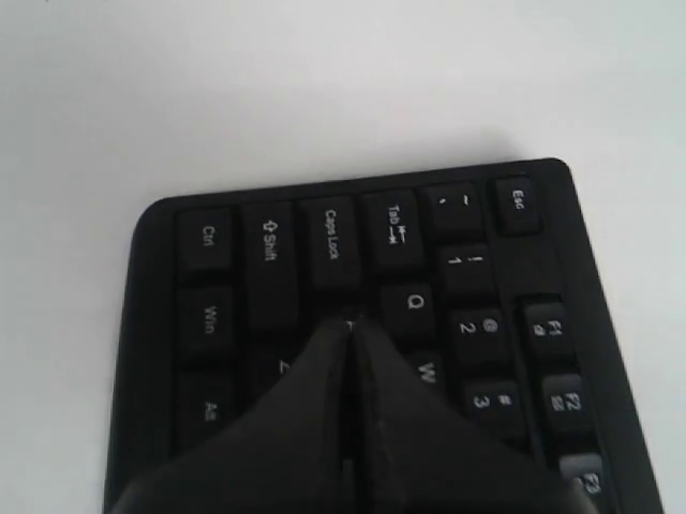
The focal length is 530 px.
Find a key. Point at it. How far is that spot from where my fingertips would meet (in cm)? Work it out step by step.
Where the fingertips would meet: at (349, 383), depth ≈ 12.0 cm
Key: at (268, 222), depth ≈ 15.9 cm
Forward = object depth - fingertip depth = 15.9 - 12.0 = 3.9 cm
Right of the fingertips ≈ -2.4 cm
Down from the fingertips ≈ -3.8 cm
Total distance = √(forward² + right² + down²) = √(3.9² + (-2.4)² + (-3.8)²) = 6.0 cm
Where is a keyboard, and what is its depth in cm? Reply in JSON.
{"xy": [467, 259], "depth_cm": 15.3}
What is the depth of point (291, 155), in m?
0.188
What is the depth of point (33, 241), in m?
0.176
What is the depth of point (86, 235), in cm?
17.7
